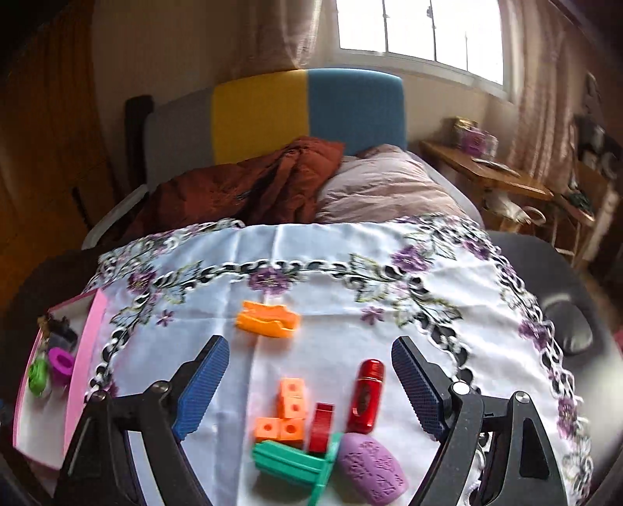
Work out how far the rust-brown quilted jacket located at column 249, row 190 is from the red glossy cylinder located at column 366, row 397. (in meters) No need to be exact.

The Euclidean distance from the rust-brown quilted jacket located at column 249, row 190 to the red glossy cylinder located at column 366, row 397 measures 0.59 metres.

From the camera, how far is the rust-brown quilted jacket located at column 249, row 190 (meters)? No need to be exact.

Seen from the camera, the rust-brown quilted jacket located at column 249, row 190 lies at a depth of 0.62 metres.

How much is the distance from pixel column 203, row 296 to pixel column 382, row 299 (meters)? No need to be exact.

A string stretched from pixel column 203, row 296 to pixel column 382, row 299 would measure 0.24 metres.

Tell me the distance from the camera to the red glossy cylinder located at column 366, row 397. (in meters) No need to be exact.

The distance between the lens and the red glossy cylinder located at column 366, row 397 is 0.18 metres.

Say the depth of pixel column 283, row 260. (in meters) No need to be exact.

Along the camera's viewing axis, pixel column 283, row 260 is 0.35 metres out.

